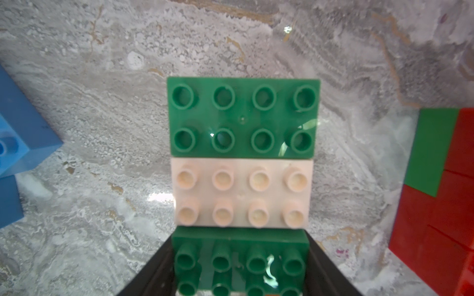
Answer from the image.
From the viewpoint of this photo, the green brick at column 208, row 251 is 75 millimetres away.
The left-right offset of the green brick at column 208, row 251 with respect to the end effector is 14 millimetres to the left.
